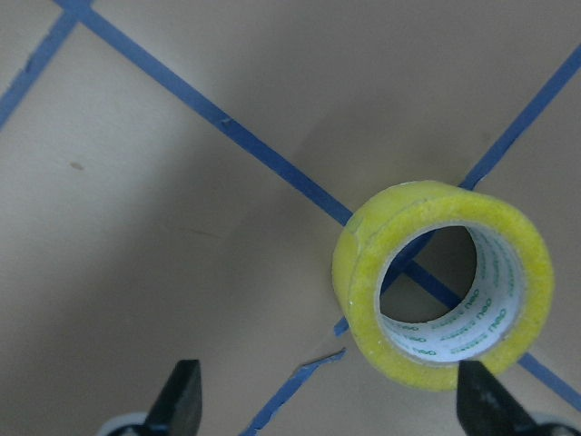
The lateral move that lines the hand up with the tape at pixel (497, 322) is 10 centimetres to the right.
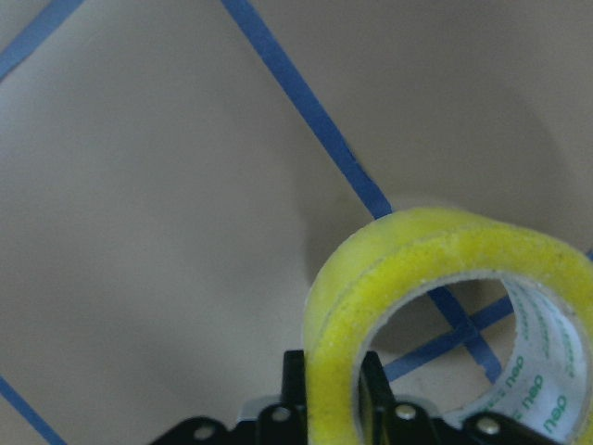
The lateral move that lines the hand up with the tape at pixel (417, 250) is 2 centimetres to the right.
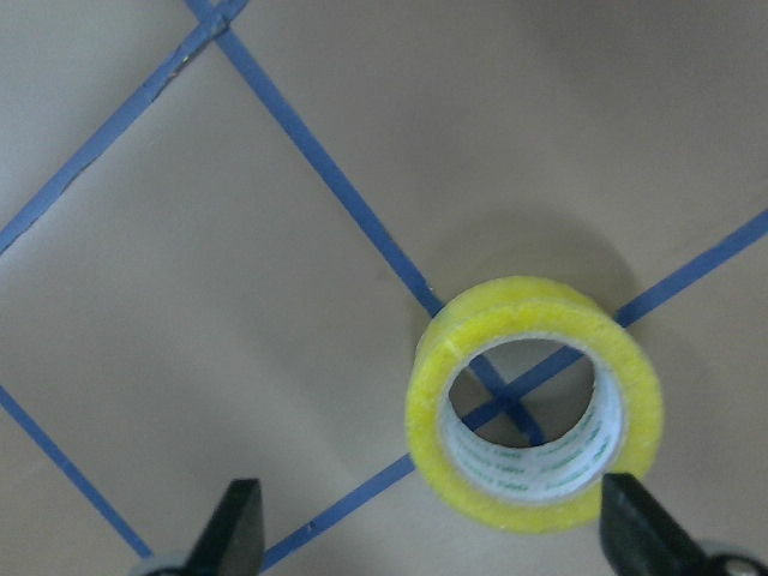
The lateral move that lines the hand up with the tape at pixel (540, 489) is 6 centimetres to the right.
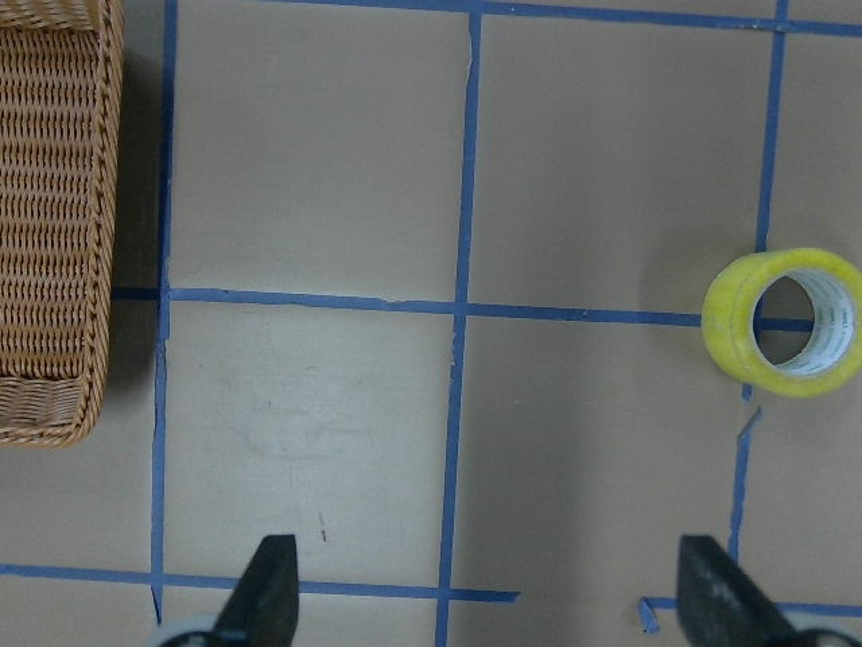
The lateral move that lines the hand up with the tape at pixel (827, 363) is 28 centimetres to the right.
